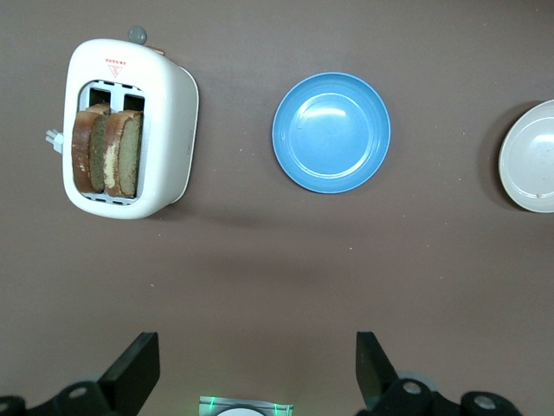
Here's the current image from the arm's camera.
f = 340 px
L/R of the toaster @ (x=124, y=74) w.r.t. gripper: Left.
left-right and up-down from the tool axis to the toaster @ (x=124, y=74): Left: 18 cm and up: 21 cm.
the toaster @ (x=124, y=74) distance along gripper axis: 25 cm.
